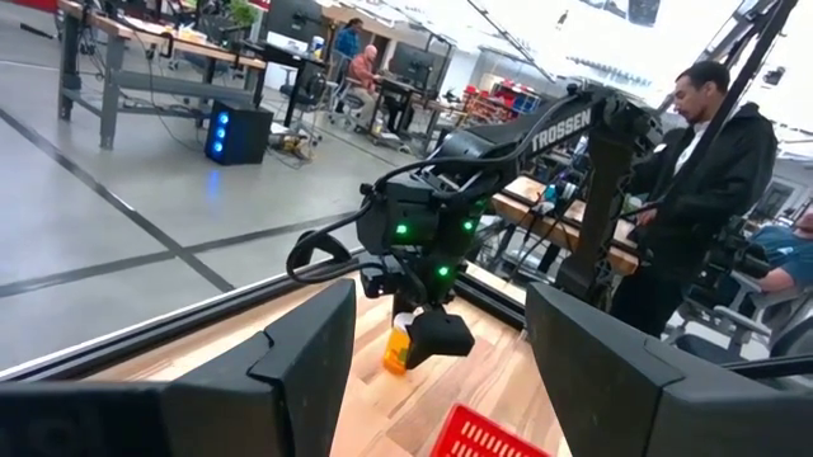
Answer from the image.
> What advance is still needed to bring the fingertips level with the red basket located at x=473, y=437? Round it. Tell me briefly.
Roughly 9 in ahead of the tips.
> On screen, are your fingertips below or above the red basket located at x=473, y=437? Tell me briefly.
In the photo, the fingertips are above the red basket located at x=473, y=437.
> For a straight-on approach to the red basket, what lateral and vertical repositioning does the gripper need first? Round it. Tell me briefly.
I'd say 2 in to the right and 11 in down.
